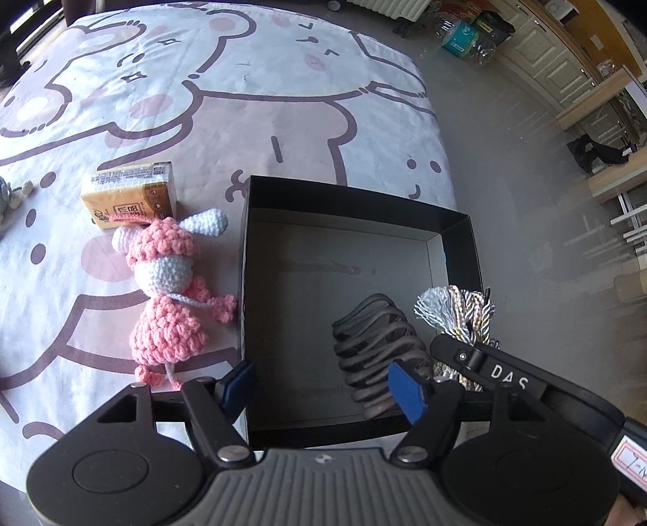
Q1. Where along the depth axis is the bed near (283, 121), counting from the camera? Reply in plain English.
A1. The camera is 29.2 cm from the bed near (283, 121).

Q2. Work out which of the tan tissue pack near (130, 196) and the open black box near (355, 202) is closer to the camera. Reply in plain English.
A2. The tan tissue pack is closer to the camera.

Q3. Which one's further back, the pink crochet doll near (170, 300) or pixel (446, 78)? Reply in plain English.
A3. That would be pixel (446, 78).

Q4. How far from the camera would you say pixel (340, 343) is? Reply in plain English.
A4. Maybe 24.7 cm.

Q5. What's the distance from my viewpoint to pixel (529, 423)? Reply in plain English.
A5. 6.2 cm or so.

